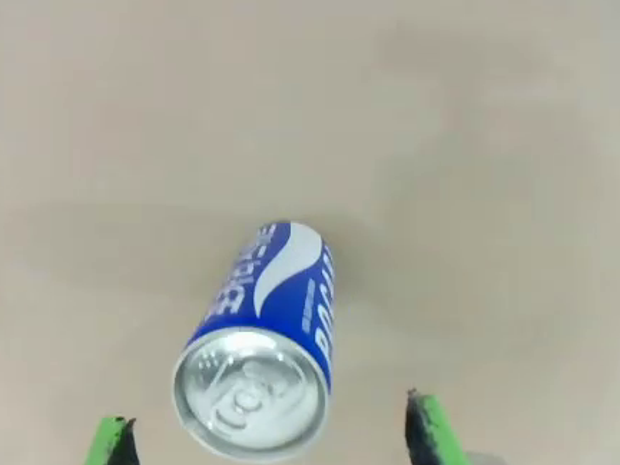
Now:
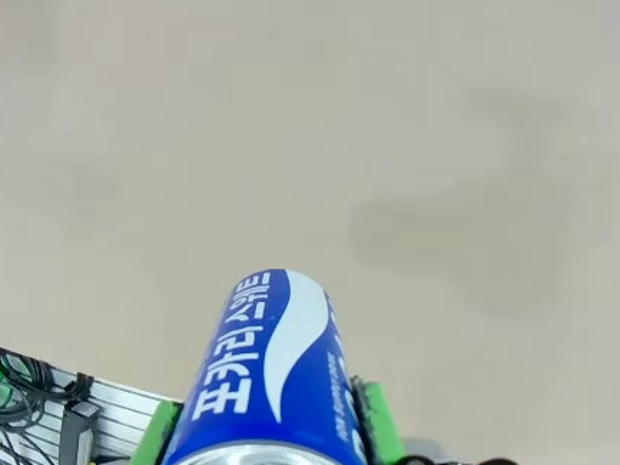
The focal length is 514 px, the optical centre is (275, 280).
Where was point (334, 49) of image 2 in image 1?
[204, 75]
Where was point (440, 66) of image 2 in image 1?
[366, 85]
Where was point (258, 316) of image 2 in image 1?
moved
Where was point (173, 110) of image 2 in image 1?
[4, 186]
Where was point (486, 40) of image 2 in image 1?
[434, 40]
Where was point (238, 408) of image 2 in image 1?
moved
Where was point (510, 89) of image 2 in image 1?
[474, 111]
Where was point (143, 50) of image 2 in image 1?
out of view
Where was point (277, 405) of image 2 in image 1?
moved
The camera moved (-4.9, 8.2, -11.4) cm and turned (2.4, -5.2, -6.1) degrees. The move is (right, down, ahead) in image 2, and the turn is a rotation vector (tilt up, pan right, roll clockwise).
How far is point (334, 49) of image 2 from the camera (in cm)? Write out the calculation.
Match in image 1: (204, 75)
Lens distortion: too large to triangulate
Depth ~ 37.0 cm
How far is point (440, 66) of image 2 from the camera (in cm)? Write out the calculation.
Match in image 1: (366, 85)
Lens distortion: too large to triangulate
Depth ~ 35.5 cm
